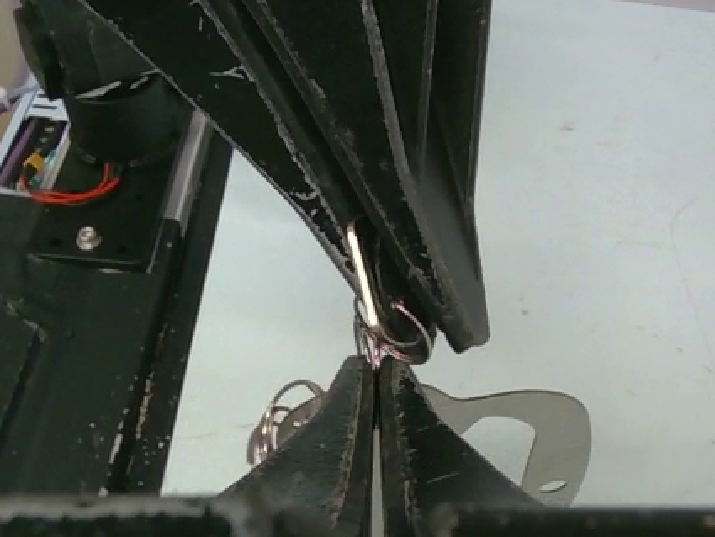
Input: Is the spot at pixel (320, 155) less than 270 mm from the camera?
Output: Yes
Input: Quick one: the spot at pixel (655, 63) nearer the lens than the spot at pixel (162, 428)?
Output: No
Input: I need the actual distance from the spot at pixel (308, 367) to the spot at pixel (320, 155), not the on-screen one. Use a full sentence.
Output: A straight line from the spot at pixel (308, 367) to the spot at pixel (320, 155) would be 300 mm long.
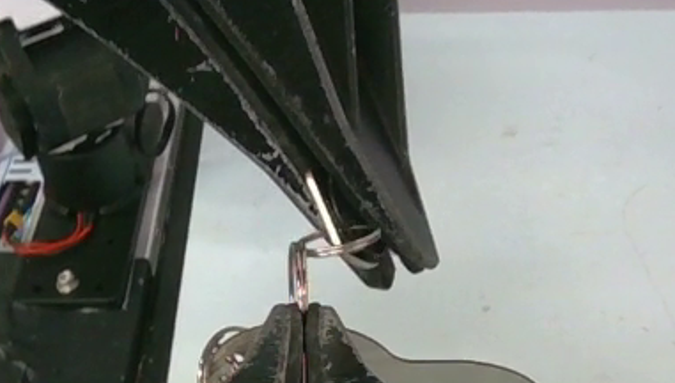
Input: Is the spot at pixel (567, 100) less than 1000 mm from the camera?
Output: Yes
Input: Quick one: the spot at pixel (626, 332) nearer the lens than the spot at pixel (587, 132)?
Output: Yes
Input: I need the actual distance from the spot at pixel (626, 332) to the spot at pixel (567, 100), not the on-screen one. Use a full sentence.
Output: A straight line from the spot at pixel (626, 332) to the spot at pixel (567, 100) would be 226 mm long.
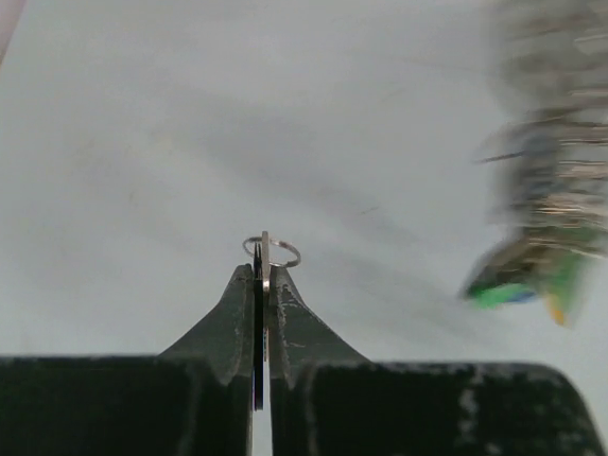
Input: Is the spot at pixel (146, 49) less than 800 mm from the camera?
Output: Yes
Input: Quick one: the spot at pixel (46, 42) nearer the lens than the spot at pixel (396, 202)?
Output: No
Input: I need the actual distance from the spot at pixel (74, 60) to the spot at pixel (146, 49), not the on-screen one. Use a full sentence.
Output: A straight line from the spot at pixel (74, 60) to the spot at pixel (146, 49) would be 102 mm long.
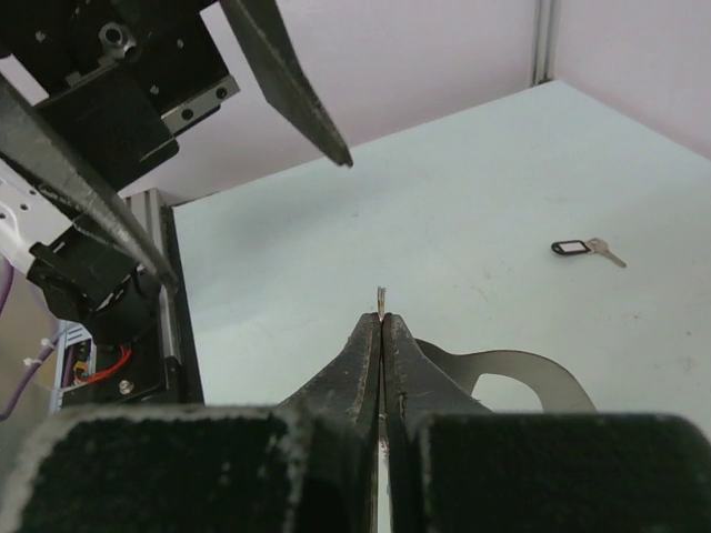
Input: Is the spot at pixel (64, 271) less than 980 mm from the camera?
Output: Yes
Input: Quick one: the spot at pixel (429, 157) nearer the lens than the spot at pixel (200, 289)?
Output: No
Input: I need the actual distance from the spot at pixel (200, 289) to the spot at pixel (423, 139), not the on-screen one. Use a full sentence.
Output: A straight line from the spot at pixel (200, 289) to the spot at pixel (423, 139) would be 417 mm long.
